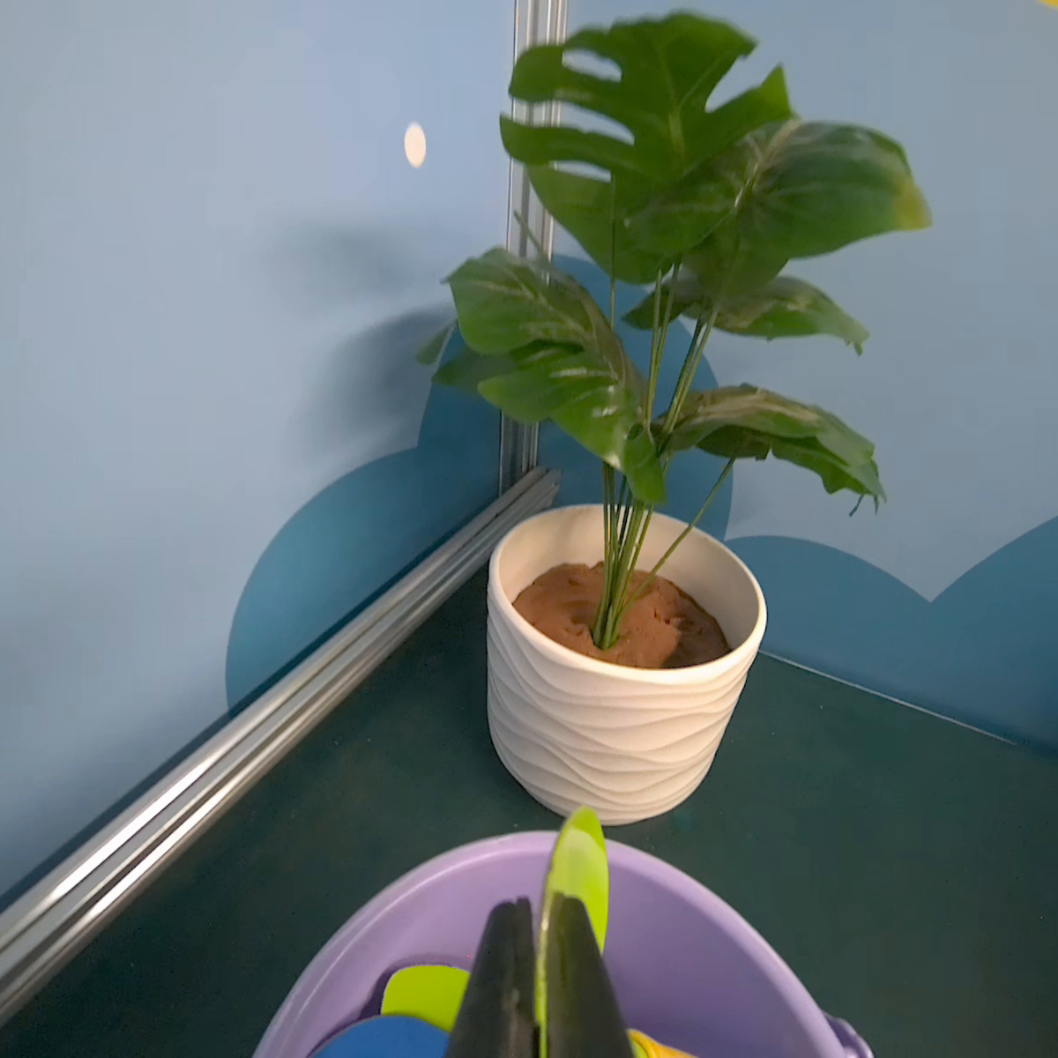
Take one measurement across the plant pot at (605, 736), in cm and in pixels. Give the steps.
Real size ≈ 17.3 cm
Edge pixels: (487, 637), (736, 698)
Size in the image = √((736 - 487)² + (698 - 637)²) = 256 px
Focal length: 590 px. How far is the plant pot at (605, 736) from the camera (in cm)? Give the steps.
Depth = focal length × real size / size in the image = 590 × 17.3 / 256 = 39.9 cm
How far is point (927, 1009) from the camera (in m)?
0.377
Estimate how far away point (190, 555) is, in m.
0.377
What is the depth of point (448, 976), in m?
0.242
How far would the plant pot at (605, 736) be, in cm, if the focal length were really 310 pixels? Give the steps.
Depth = focal length × real size / size in the image = 310 × 17.3 / 256 = 20.9 cm
